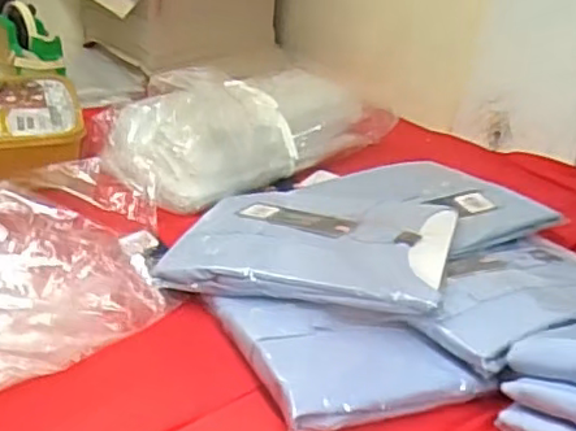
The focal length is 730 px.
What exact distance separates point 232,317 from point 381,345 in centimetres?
12.9

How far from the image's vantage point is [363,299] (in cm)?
60.6

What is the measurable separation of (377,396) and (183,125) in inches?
17.11

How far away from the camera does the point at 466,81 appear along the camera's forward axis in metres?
1.065

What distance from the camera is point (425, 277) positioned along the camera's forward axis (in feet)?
2.045

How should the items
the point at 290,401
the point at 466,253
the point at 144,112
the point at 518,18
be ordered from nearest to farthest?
the point at 290,401 → the point at 466,253 → the point at 144,112 → the point at 518,18

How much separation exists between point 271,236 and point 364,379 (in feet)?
0.622

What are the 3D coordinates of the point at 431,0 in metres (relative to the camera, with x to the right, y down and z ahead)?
(0.212, -0.320, 1.104)

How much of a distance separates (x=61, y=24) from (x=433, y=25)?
62.1 cm

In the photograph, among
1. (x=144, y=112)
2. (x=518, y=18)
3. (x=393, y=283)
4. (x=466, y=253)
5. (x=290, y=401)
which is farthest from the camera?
(x=518, y=18)

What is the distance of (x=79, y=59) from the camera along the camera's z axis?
1.212 m

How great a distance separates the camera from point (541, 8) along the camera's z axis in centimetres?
95.2

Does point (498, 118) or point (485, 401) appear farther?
point (498, 118)

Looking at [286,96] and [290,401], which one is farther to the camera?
[286,96]

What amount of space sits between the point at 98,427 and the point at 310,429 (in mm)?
149

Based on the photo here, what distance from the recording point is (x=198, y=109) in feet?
2.793

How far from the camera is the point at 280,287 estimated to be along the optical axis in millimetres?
620

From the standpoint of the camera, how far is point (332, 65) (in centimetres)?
126.5

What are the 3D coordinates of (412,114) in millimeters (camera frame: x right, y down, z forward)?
(195, -158, 1162)

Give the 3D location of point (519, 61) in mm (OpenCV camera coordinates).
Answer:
(305, -203, 984)

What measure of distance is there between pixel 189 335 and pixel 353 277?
5.79 inches

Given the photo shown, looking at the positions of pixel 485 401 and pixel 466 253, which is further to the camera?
pixel 466 253

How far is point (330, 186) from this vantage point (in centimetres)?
87.0
